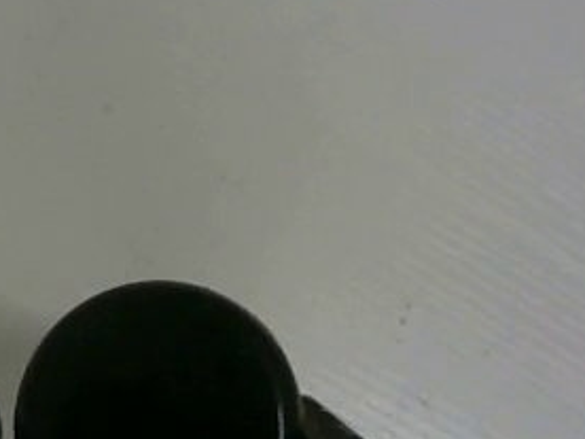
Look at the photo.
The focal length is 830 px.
camera to the spot at pixel x=420, y=130 distance pls
I need it in centimetres. Digits only.
25.4
Which is farther away in this picture, the spot at pixel x=537, y=177 or the spot at pixel x=104, y=223?
spot at pixel x=537, y=177
If you measured from the camera, how much farther would the spot at pixel x=382, y=166 be than the spot at pixel x=157, y=382? I need it in centimetres. Digits only.
13.1
What's the distance from my viewpoint to the spot at pixel x=454, y=211? I need it in centimetres. Digits only.
25.1
If I drew a straight line from the spot at pixel x=104, y=223 to the spot at pixel x=157, y=382, how long would it be? I need it in centimetres. Digits only.
11.2
What's the depth to the spot at pixel x=564, y=297? I need it in centimetres. Digits only.
25.3
Could you work out the distance between the spot at pixel x=382, y=166 and the spot at pixel x=564, y=297? I need it in centimetres. Digits only.
6.6
